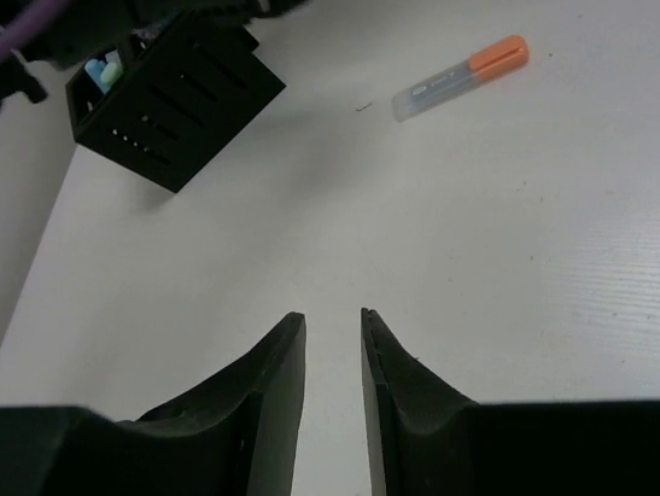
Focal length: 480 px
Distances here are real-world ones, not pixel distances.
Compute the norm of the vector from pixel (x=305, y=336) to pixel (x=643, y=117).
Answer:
The distance is about 11.8in.
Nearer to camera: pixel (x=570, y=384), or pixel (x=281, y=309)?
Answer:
Should be pixel (x=570, y=384).
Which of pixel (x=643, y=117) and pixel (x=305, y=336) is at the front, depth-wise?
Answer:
Pixel (x=643, y=117) sits closer.
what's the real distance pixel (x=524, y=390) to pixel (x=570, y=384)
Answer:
Around 1.1in.
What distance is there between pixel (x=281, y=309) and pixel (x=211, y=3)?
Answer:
approx 9.8in
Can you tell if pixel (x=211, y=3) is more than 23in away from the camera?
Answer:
No
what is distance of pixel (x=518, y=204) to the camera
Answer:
Its depth is about 13.5in.
